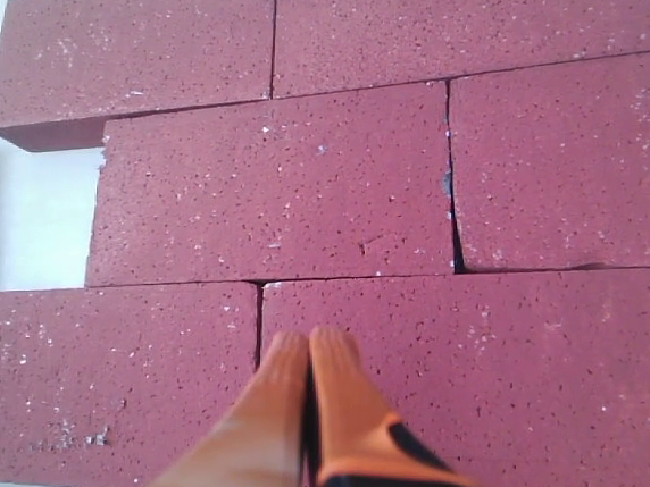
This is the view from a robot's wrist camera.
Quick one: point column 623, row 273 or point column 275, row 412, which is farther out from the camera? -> point column 623, row 273
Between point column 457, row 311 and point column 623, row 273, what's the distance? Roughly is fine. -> around 0.08m
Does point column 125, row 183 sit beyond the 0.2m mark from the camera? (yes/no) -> yes
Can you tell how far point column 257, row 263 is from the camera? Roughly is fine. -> around 0.34m
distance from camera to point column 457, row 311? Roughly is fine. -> around 0.30m
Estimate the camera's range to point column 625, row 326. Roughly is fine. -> around 0.28m
